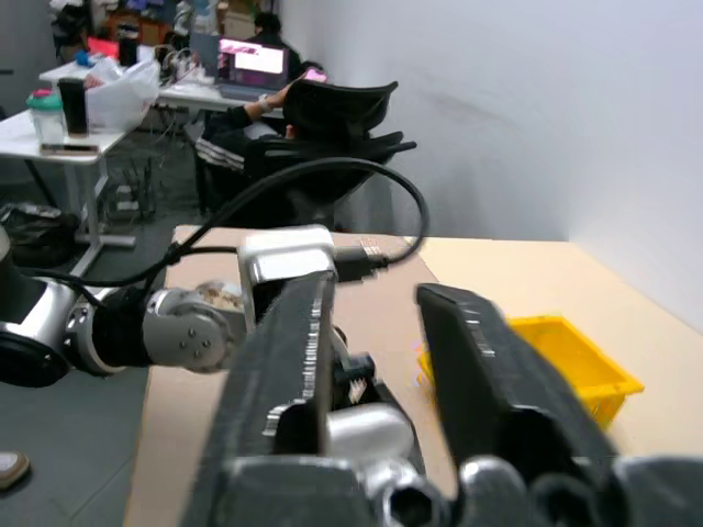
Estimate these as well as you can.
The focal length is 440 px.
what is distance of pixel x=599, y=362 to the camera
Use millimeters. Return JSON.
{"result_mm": 438}
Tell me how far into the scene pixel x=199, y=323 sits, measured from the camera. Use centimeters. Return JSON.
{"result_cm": 30.4}
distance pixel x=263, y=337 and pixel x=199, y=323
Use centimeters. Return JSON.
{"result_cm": 25.2}
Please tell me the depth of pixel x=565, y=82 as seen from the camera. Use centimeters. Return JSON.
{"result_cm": 91.4}
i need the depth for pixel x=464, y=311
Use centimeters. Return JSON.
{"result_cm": 7.8}
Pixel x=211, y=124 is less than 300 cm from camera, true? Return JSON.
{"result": true}
